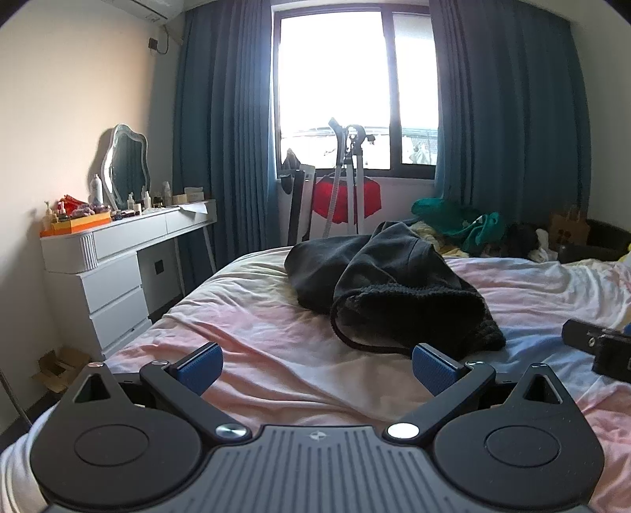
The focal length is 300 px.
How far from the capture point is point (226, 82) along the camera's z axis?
5.889ft

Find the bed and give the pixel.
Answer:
[276, 355]

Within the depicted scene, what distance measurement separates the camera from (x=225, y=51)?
68.60 inches

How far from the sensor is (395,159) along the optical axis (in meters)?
1.932

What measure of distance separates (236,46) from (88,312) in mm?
2126

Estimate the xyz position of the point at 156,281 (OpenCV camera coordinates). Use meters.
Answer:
(-1.210, 0.050, 1.926)

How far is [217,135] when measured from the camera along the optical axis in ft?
6.512

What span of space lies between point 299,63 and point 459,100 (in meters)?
1.228

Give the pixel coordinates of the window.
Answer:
(355, 79)

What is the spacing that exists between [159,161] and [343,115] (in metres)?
1.426

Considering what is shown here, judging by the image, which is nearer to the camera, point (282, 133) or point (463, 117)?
point (463, 117)

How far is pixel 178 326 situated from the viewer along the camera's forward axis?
0.483 metres

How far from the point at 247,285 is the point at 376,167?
5.434 ft

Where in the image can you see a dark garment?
[378,284]

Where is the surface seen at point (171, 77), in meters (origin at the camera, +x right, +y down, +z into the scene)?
(-1.233, -1.615, 1.795)

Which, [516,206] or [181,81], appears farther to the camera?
[181,81]

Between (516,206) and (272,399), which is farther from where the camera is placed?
(516,206)

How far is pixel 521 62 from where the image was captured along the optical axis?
124.4 centimetres

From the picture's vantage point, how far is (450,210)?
1598mm

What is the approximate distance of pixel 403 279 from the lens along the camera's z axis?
1.407ft
